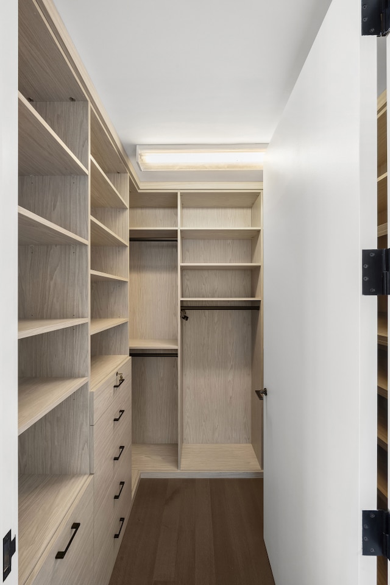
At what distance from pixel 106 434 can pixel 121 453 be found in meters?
0.41

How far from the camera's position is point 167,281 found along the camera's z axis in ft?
11.0

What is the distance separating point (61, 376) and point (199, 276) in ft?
6.14

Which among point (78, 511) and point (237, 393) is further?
point (237, 393)

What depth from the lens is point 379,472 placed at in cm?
88

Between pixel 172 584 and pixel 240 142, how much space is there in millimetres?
2631

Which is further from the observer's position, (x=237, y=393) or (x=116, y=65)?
(x=237, y=393)

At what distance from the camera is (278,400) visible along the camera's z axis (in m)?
1.63

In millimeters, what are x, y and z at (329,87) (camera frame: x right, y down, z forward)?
(371, -566, 1003)

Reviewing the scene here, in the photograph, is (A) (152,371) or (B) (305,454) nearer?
(B) (305,454)

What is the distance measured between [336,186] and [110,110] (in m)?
1.61

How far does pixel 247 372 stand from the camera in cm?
336

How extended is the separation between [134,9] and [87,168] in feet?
2.13

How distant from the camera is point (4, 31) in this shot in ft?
2.41

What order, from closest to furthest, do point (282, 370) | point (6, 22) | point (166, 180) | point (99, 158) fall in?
point (6, 22) → point (282, 370) → point (99, 158) → point (166, 180)

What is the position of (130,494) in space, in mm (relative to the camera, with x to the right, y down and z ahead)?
(-444, 1394, 2506)

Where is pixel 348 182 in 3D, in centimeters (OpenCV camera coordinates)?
(37, -26, 86)

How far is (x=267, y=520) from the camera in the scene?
6.32ft

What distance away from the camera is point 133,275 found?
3371mm

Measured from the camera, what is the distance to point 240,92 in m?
1.88

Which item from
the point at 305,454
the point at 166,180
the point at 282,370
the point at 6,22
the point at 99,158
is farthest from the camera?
the point at 166,180

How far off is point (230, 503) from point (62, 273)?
6.62ft

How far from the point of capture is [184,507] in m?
2.51
